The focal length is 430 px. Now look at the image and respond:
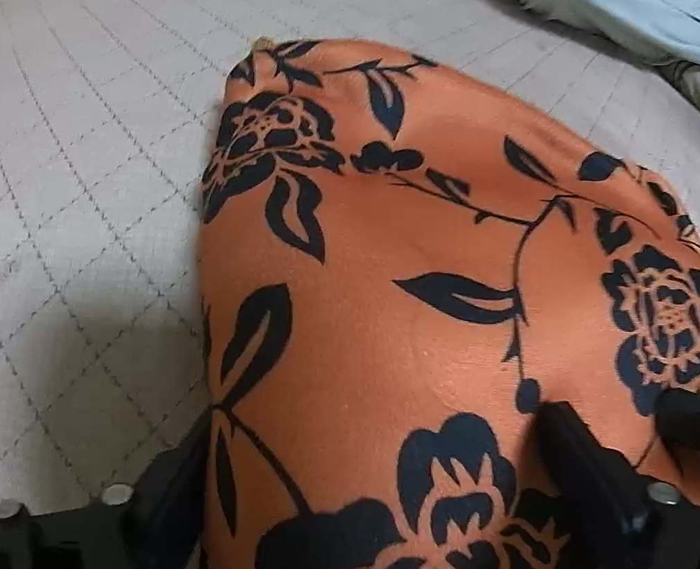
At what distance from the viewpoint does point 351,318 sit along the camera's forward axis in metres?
0.089

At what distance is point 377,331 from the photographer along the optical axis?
88 mm

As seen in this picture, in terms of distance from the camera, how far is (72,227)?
145 mm

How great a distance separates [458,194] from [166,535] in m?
0.120

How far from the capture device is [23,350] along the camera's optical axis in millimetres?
118

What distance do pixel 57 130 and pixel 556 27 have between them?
17.43 inches

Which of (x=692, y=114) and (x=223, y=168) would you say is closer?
(x=223, y=168)

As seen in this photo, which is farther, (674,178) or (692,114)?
(692,114)

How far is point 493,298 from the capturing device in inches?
3.93

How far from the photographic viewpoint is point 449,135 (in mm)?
148

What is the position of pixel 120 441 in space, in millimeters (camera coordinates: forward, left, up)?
(114, 74, -49)

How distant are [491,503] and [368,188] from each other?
8.8cm

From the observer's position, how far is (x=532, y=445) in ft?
0.293

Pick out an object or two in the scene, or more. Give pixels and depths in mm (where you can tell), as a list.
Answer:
- quilted beige cushion [9, 232]
- orange floral garment [457, 301]: 97 mm

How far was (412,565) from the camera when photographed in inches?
2.68

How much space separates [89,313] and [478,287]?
13.0 cm

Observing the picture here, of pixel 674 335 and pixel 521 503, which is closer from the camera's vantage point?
pixel 521 503

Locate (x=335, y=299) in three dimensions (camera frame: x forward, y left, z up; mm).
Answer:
(91, 3, -3)
